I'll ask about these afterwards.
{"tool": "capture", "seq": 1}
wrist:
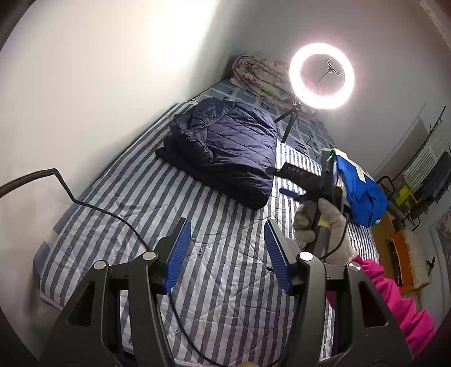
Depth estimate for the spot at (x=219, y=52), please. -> 70.1 cm
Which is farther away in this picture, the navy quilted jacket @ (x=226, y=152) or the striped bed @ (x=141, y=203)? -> The navy quilted jacket
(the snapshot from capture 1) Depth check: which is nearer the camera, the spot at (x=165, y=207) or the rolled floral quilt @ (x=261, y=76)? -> The spot at (x=165, y=207)
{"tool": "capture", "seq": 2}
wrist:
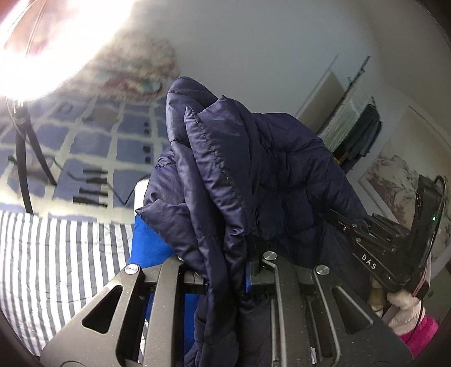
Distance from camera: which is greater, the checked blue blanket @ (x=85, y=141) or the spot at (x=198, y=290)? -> The checked blue blanket @ (x=85, y=141)
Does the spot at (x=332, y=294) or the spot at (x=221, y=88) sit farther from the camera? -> The spot at (x=221, y=88)
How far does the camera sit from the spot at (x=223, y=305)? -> 7.0 cm
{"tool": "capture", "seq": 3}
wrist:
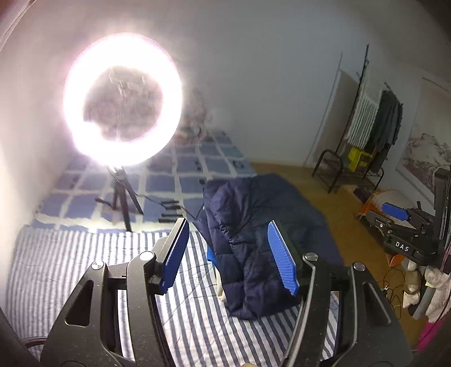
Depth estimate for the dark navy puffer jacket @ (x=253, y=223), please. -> 33.8 cm
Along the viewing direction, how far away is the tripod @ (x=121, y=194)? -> 38.9 cm
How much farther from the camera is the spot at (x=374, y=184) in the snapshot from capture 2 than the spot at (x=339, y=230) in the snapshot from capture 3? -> 96.8 cm
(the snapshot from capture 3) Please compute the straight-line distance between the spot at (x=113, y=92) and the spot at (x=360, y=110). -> 190.6 cm
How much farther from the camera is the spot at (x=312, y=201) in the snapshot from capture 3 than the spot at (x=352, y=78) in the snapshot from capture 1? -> 90.4 cm
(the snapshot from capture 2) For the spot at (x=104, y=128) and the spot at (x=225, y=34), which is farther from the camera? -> The spot at (x=225, y=34)
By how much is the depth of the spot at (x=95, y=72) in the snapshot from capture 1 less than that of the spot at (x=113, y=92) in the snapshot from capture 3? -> 8.4 cm
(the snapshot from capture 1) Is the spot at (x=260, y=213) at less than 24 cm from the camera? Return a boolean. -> False
